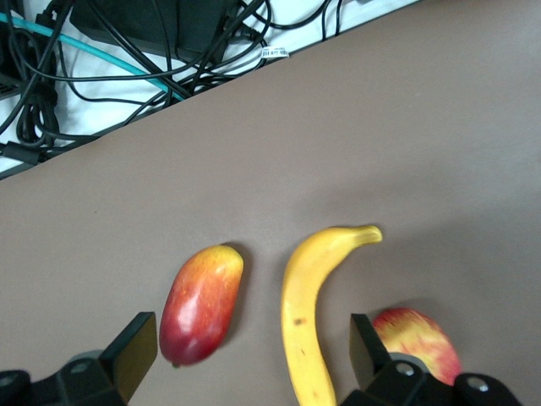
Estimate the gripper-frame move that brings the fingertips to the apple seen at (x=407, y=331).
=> Right: 0.115 m / down: 0.044 m / forward: 0.088 m.
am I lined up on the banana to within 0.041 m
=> No.
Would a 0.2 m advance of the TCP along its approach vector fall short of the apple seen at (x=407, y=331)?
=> No.
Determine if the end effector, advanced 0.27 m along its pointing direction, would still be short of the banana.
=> No.
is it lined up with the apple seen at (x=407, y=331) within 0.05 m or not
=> No.
